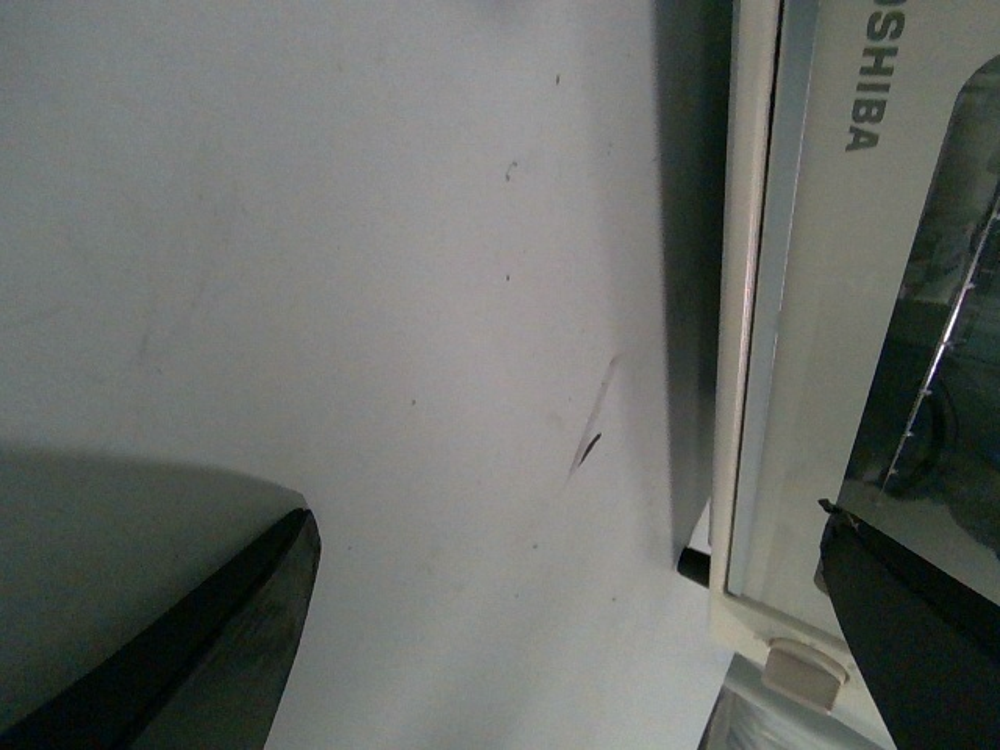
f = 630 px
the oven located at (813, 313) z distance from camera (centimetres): 16.6
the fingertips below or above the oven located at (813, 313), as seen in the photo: below
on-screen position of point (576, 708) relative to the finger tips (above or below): below
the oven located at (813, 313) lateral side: right
